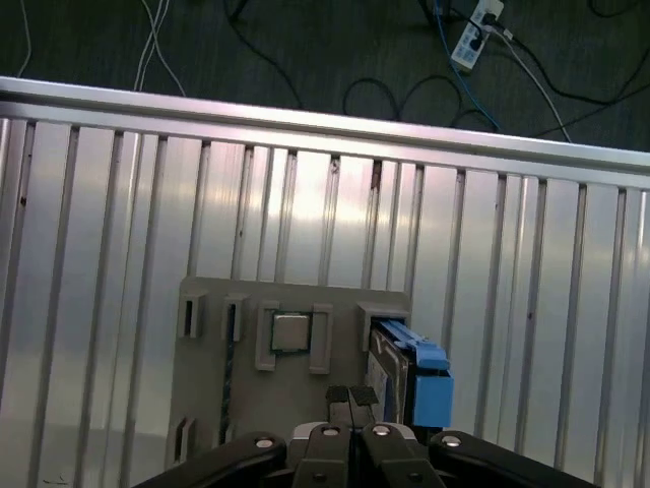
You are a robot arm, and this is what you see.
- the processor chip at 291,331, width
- about 3cm
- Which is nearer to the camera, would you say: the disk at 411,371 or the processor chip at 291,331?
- the disk
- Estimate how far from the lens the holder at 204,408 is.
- about 36cm
